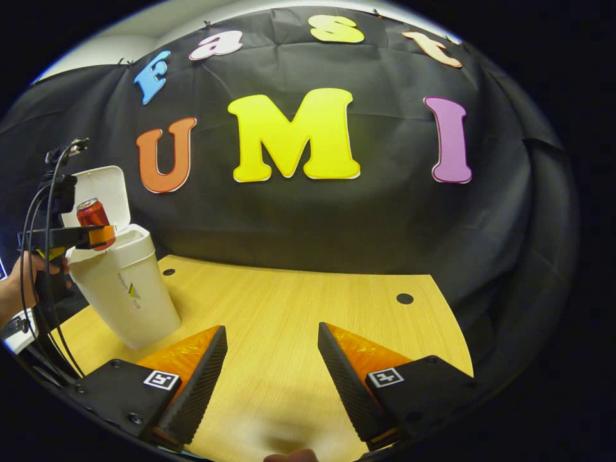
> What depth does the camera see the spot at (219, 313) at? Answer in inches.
18.2in
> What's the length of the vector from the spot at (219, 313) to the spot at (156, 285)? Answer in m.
0.197m
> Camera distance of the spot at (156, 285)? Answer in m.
0.333m
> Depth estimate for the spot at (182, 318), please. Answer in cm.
42.2cm
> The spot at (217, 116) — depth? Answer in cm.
49.8cm
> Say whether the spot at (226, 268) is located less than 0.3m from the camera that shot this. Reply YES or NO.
NO
